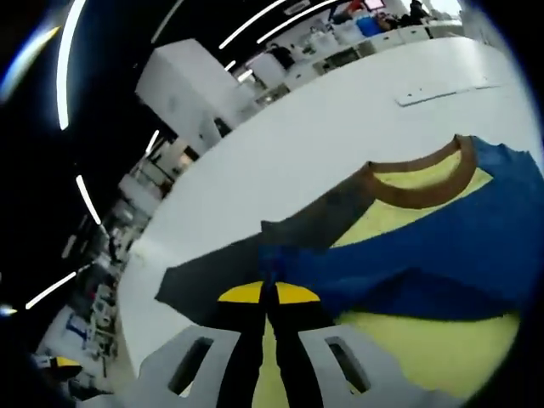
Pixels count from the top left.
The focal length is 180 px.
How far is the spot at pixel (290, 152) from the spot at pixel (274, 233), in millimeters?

183 mm

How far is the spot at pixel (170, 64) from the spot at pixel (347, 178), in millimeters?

2939 mm

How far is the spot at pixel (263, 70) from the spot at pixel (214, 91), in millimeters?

898 mm

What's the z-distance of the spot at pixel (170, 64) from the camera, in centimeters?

171.6 cm

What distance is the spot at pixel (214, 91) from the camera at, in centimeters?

223.6 cm

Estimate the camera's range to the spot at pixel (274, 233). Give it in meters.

0.209 m

